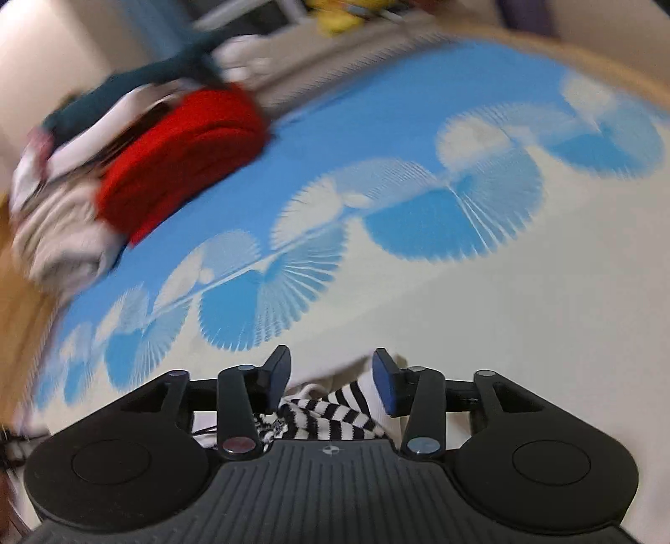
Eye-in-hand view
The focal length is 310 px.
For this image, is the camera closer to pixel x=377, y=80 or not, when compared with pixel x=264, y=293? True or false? False.
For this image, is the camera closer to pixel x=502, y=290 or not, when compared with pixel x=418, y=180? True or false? True.
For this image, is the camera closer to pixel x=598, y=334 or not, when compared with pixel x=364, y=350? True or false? True.
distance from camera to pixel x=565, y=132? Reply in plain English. It's roughly 0.350 metres from the lens.
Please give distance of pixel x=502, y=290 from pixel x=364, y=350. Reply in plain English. I get 0.151 metres.
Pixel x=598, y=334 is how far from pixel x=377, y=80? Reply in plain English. About 0.903 metres.
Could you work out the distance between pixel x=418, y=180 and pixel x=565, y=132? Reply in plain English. 0.268 metres or so.
